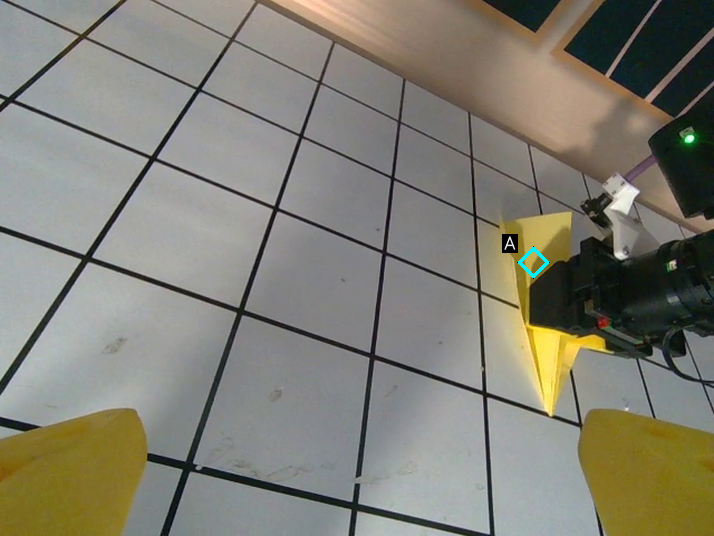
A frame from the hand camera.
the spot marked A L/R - Right
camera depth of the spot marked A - 428 mm
